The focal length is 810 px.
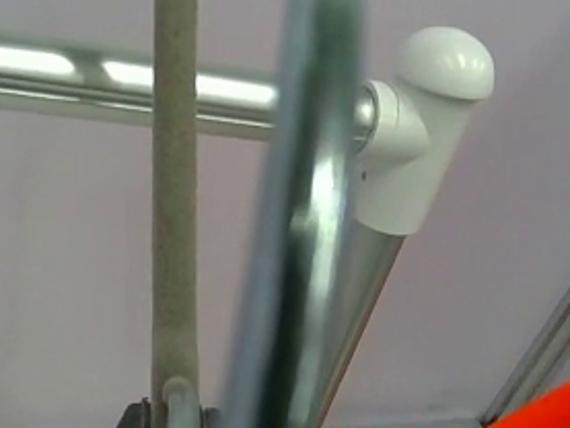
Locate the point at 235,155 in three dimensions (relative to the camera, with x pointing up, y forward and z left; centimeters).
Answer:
(4.5, 65.1, 4.0)

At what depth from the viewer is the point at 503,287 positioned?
2.979 feet

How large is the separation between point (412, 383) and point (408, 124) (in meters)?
0.73

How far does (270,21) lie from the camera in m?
0.61

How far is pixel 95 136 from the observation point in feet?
1.95

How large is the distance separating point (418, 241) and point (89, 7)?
1.338 feet

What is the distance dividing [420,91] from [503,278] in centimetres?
68.2

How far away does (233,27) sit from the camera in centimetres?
59.7

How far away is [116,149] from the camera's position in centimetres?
60.6

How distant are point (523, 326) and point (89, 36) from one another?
0.64 meters

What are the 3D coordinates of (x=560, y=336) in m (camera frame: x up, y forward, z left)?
(-0.146, 0.971, -0.322)

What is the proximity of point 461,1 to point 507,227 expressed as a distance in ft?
0.88

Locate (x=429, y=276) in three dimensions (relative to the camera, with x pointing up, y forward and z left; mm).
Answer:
(-67, 847, -147)

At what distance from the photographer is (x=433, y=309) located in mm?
880

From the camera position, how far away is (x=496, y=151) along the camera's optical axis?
78.7cm

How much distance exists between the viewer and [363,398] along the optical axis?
91.9cm

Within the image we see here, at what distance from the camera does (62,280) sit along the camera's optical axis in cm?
65.1

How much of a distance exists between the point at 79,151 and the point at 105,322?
17.4 centimetres
